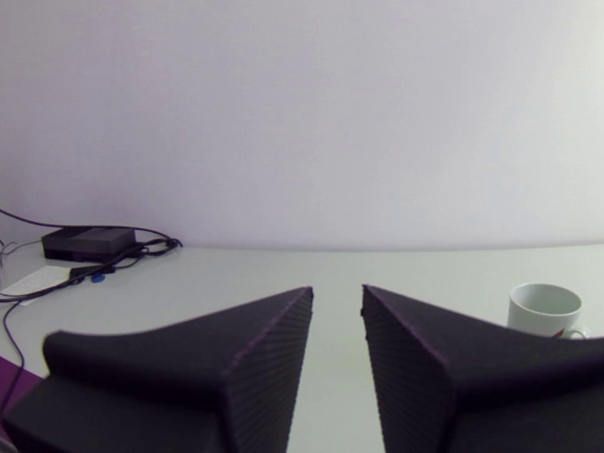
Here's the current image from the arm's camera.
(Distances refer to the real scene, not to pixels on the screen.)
| the spot at (x=518, y=292) to the spot at (x=359, y=117) straight line | 0.506 m |
| the spot at (x=222, y=242) distance to camera | 0.833 m |
| estimated depth of the spot at (x=359, y=117) | 0.719 m |
| the spot at (x=447, y=191) z-depth | 0.732 m |
| farther from camera (the spot at (x=518, y=292) vs the spot at (x=555, y=212)) | the spot at (x=555, y=212) |
| the spot at (x=486, y=132) to the spot at (x=414, y=141) straight line | 0.167 m |
| distance camera to the spot at (x=414, y=141) | 0.716 m |
| measured depth of the spot at (x=486, y=132) | 0.688 m |
